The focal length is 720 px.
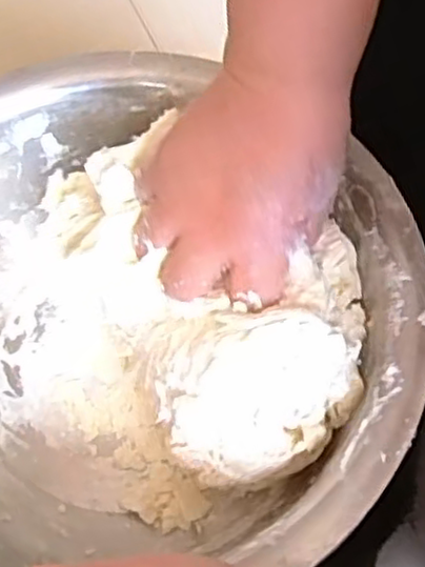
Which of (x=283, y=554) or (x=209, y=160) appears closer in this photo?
(x=283, y=554)

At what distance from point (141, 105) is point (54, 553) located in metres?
0.252

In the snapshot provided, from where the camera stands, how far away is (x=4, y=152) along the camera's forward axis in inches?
16.61

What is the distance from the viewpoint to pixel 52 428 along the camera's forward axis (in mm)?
410

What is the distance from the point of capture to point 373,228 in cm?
35.8

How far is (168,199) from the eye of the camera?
12.76 inches

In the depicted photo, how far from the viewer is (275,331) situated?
1.001 ft

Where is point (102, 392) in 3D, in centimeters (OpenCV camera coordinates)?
(-6.5, 6.5, 41.9)

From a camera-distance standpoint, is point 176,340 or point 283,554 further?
point 176,340

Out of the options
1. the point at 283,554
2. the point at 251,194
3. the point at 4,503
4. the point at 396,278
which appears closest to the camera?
the point at 283,554

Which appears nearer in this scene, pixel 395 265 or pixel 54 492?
pixel 395 265

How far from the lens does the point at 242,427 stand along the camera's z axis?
0.312 meters

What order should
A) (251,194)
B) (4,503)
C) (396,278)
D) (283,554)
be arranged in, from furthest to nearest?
(4,503), (396,278), (251,194), (283,554)

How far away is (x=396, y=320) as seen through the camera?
331 millimetres

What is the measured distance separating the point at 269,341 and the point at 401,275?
79mm

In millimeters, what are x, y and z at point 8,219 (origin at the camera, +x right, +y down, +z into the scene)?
(-129, -40, 452)

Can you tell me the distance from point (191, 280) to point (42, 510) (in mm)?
162

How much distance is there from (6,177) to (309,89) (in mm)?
208

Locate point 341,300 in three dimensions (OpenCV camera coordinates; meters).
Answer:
(0.064, 0.009, 0.361)

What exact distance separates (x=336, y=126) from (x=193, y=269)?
0.283ft

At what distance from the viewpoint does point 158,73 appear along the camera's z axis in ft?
1.351

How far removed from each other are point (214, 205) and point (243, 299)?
0.043m

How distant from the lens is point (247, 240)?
0.312 meters
